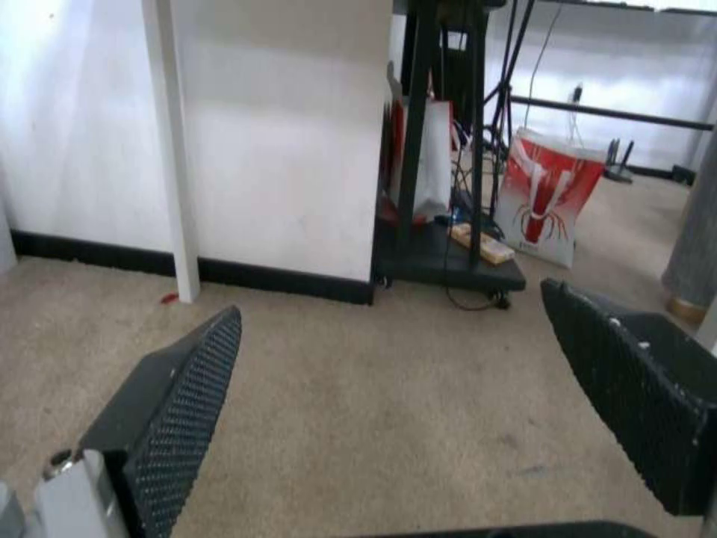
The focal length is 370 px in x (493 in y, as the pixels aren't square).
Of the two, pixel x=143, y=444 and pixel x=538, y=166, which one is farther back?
pixel x=538, y=166
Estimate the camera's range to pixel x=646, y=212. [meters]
2.05
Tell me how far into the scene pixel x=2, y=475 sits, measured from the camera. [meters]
0.49
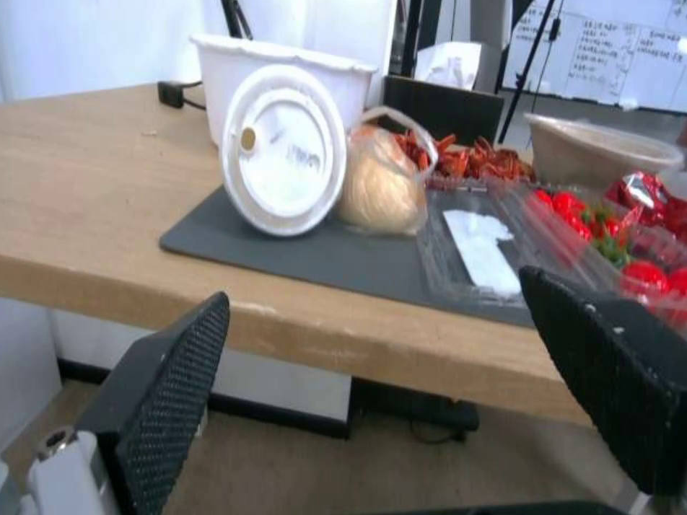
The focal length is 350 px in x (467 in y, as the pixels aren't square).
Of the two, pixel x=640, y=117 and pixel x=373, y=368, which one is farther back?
pixel x=640, y=117
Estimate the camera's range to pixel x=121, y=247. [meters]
0.21
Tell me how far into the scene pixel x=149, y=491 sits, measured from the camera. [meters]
0.07
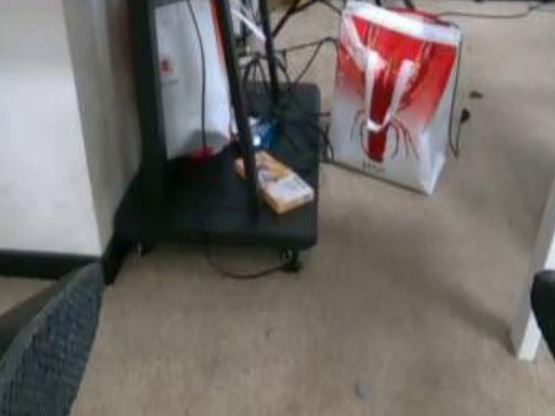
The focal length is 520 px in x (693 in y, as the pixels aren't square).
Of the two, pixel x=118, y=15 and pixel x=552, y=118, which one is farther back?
pixel x=552, y=118
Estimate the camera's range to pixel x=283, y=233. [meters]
1.04
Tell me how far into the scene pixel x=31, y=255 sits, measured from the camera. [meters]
1.02
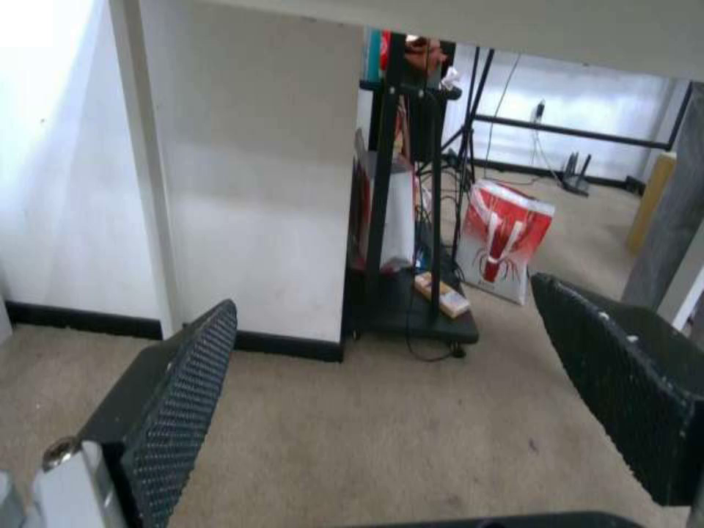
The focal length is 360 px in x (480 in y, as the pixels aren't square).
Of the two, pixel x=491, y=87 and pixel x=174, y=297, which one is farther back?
pixel x=491, y=87
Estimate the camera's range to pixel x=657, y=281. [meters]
1.13
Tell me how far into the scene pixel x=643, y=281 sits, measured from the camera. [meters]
1.16
